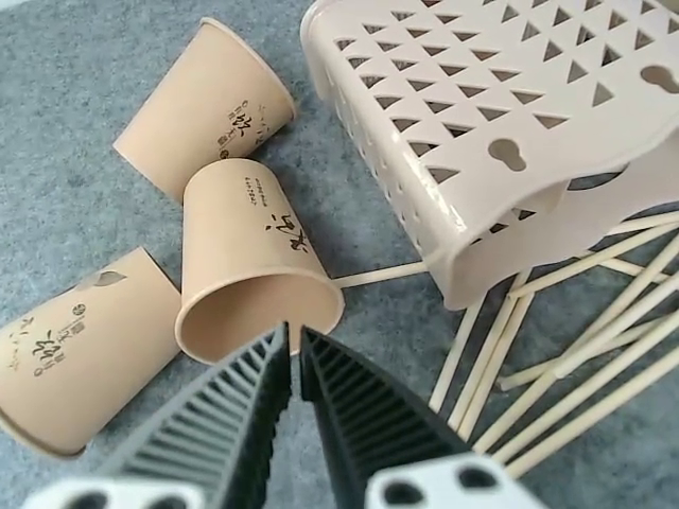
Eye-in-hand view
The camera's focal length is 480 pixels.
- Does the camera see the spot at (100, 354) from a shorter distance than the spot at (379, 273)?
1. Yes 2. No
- 1
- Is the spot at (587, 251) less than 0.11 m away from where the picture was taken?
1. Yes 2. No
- 2
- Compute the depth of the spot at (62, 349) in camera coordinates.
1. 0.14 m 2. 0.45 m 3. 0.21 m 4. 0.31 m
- 3
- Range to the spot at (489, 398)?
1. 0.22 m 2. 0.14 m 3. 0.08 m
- 1
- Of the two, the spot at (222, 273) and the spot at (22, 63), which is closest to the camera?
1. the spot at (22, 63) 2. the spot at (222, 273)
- 2
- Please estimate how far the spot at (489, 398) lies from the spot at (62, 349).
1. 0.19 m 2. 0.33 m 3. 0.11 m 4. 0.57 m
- 1
